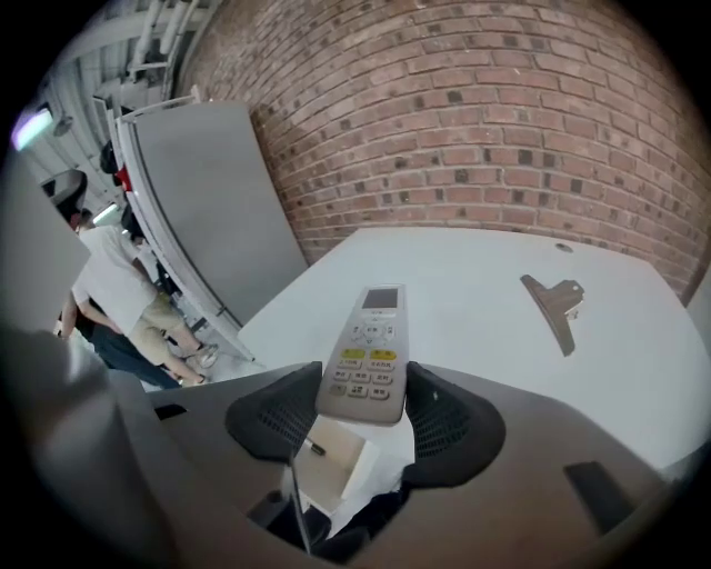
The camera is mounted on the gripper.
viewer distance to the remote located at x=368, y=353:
10 cm.
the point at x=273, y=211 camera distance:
71 cm.
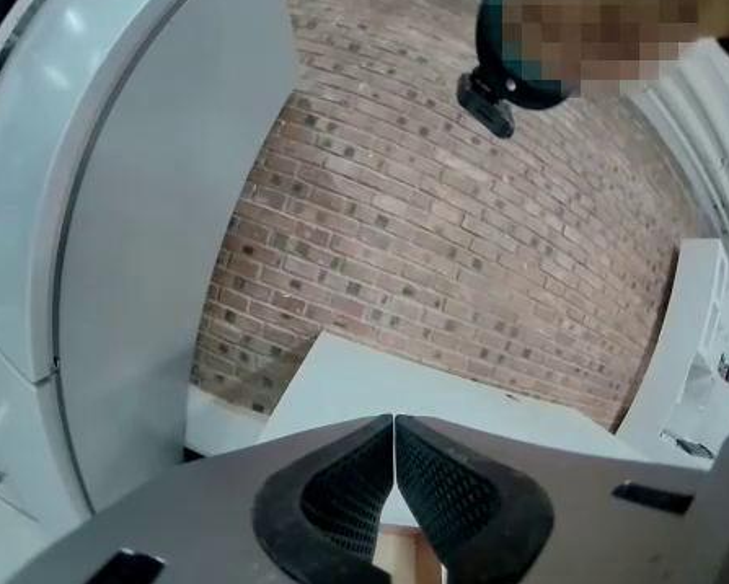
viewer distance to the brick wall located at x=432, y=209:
76 cm.
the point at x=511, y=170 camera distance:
75 cm.
